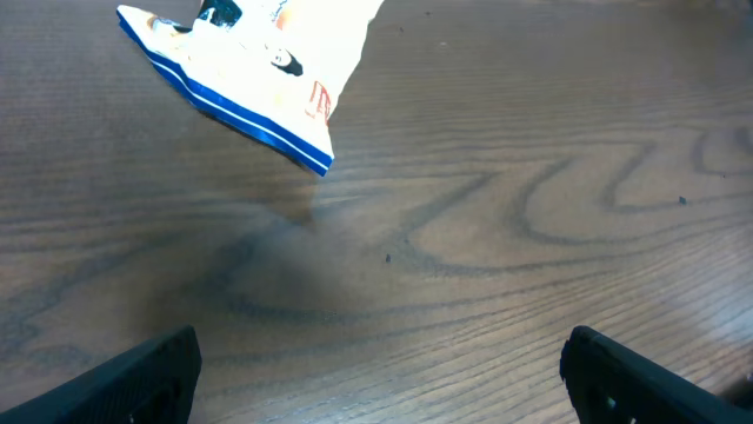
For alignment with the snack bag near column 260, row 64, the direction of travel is left.
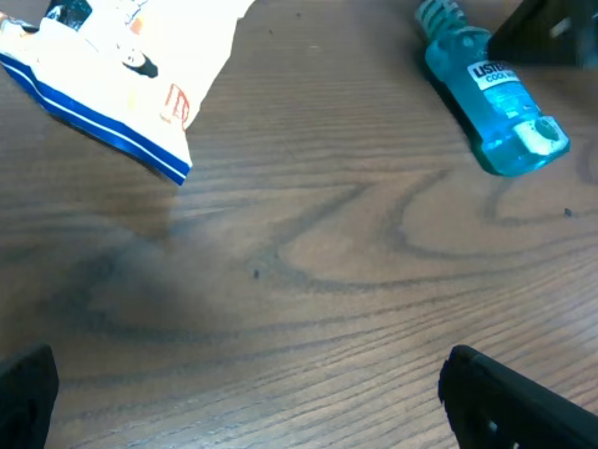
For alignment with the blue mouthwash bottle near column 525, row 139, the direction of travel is right.
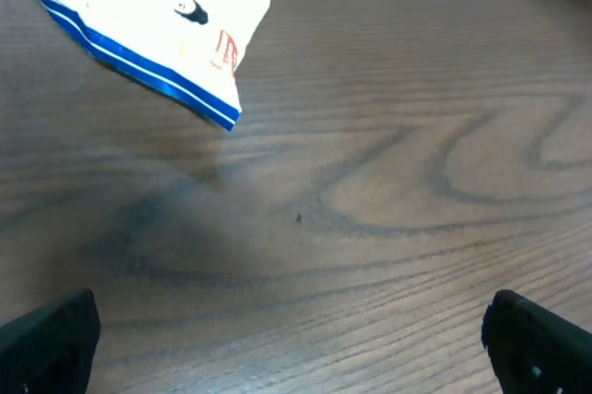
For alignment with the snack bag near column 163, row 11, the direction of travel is left.
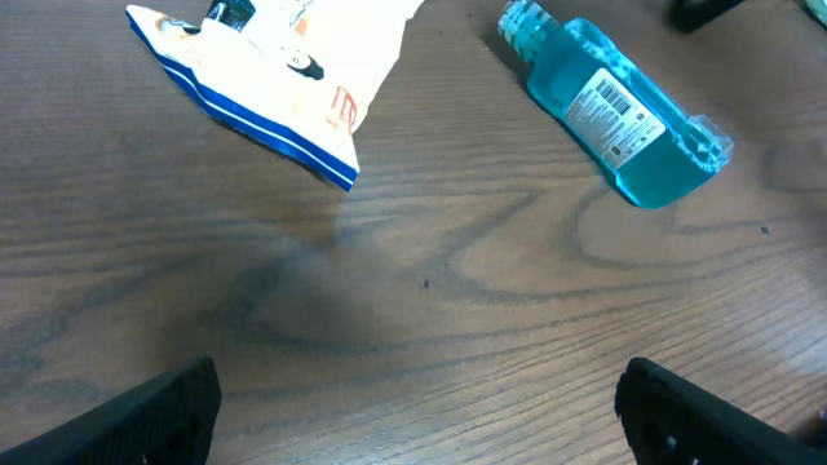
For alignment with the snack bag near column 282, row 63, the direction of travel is left.
